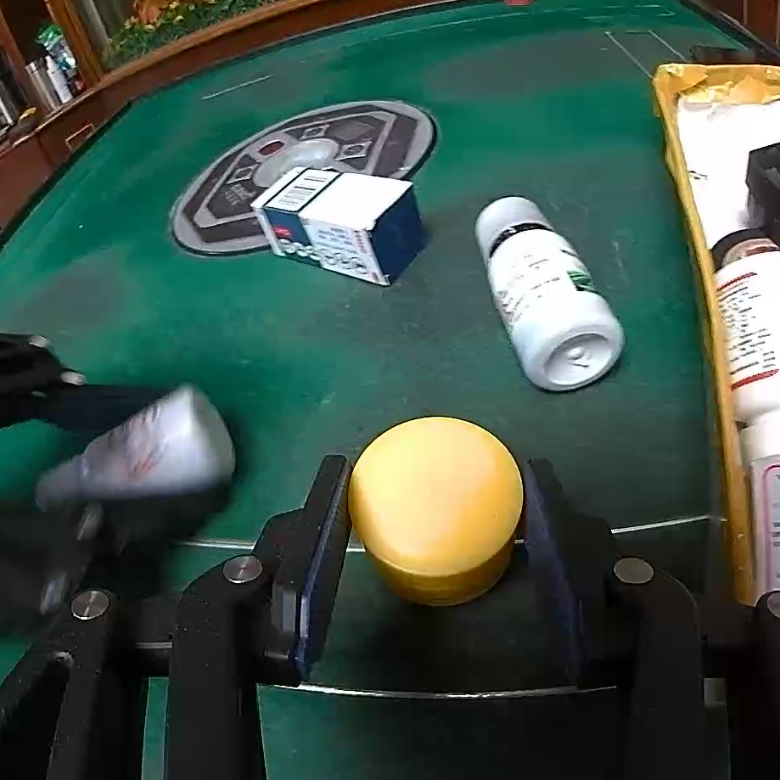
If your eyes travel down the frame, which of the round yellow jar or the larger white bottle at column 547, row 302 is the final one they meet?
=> The round yellow jar
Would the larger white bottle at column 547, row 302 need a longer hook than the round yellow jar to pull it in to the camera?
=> Yes
